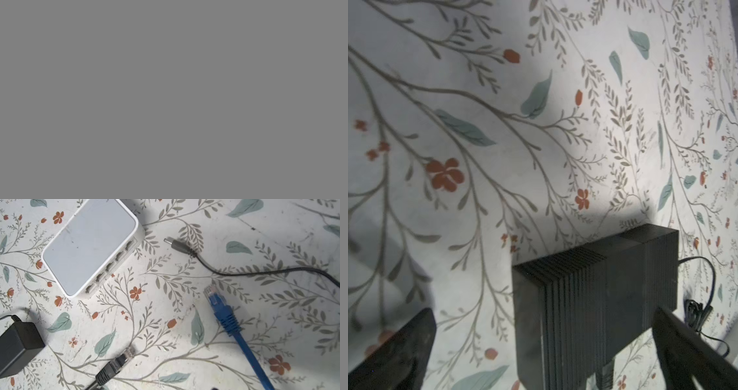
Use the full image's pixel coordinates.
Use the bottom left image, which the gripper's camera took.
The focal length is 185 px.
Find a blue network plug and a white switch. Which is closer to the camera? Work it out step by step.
Blue network plug: pixel (215, 300), depth: about 15.9 cm
White switch: pixel (90, 242), depth: about 19.2 cm
Comparison: 15.9 < 19.2
Closer: blue network plug
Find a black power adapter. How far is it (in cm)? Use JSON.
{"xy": [14, 350], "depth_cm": 19.2}
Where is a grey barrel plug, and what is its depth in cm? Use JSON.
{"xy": [175, 244], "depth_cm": 18.0}
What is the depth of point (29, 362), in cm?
21.6
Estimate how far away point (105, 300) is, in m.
0.20
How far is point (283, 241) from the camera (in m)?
0.16
